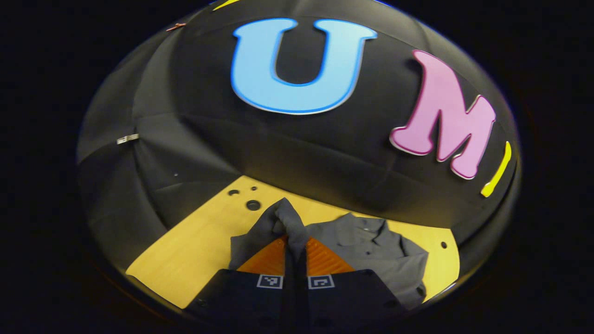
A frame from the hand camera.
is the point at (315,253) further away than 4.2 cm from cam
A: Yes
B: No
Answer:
A
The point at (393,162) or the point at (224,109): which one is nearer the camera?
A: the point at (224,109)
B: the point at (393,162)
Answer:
B
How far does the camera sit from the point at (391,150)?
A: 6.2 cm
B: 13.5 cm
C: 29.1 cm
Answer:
C
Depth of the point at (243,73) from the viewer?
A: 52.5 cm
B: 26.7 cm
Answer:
B
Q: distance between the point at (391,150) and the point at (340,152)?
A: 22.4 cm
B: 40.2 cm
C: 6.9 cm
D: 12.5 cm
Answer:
D
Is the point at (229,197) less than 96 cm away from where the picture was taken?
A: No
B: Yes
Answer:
B
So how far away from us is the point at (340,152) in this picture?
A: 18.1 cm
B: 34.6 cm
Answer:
B
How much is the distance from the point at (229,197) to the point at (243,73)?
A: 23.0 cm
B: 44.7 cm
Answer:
B
